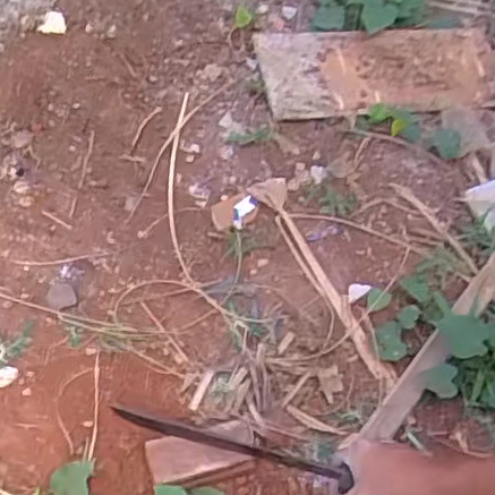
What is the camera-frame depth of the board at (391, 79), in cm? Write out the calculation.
Edge pixels: (261, 76), (494, 71)
Physical span across the view ≈ 36.1 cm
Span in pixels = √((494 - 261)² + (76 - 71)²) = 233 px
Focal length ≈ 730 px
Distance from the camera = focal length · physical span / span in pixels = 730 · 36.1 / 233 = 113.1 cm
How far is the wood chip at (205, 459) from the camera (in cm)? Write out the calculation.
Edge pixels: (147, 466), (254, 440)
Physical span across the view ≈ 12.0 cm
Span in pixels = √((254 - 147)² + (466 - 440)²) = 110 px
Distance from the camera = focal length · physical span / span in pixels = 730 · 12.0 / 110 = 79.6 cm
